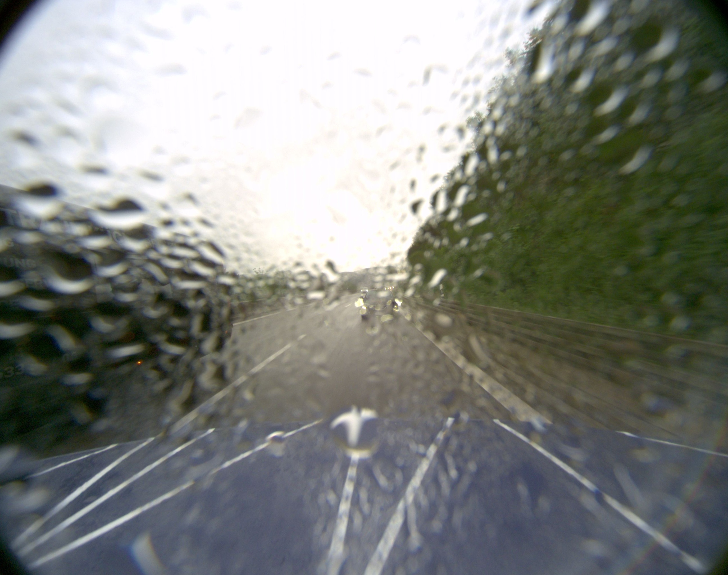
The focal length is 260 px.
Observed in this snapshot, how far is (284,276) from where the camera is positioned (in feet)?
131

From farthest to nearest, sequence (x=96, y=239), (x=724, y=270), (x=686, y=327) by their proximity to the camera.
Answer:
1. (x=686, y=327)
2. (x=724, y=270)
3. (x=96, y=239)

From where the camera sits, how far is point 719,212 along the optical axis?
12.2 ft

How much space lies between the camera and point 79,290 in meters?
2.80

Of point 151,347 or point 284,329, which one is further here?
point 284,329

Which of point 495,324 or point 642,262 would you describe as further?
point 495,324

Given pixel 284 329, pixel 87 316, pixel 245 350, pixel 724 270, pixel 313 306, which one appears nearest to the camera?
pixel 87 316

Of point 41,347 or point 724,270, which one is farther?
point 724,270

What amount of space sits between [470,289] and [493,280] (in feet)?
4.13

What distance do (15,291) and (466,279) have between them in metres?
12.5

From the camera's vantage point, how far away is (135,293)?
11.3 feet

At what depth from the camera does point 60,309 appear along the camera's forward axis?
8.54ft

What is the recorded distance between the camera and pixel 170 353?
3960mm

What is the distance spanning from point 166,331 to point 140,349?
1.66 feet

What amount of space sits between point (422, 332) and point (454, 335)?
1454 millimetres

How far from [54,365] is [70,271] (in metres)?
0.97

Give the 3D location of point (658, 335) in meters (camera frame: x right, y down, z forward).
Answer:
(4.99, 0.77, 4.35)

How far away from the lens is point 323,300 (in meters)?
33.4

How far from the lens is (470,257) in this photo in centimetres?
1562

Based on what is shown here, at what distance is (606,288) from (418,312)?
9195 millimetres

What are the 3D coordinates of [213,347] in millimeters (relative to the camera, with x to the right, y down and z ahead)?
(-3004, 1131, 5061)

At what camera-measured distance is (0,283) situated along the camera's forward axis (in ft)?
7.32

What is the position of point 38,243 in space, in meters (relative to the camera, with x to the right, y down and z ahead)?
(-3.20, -0.46, 2.50)
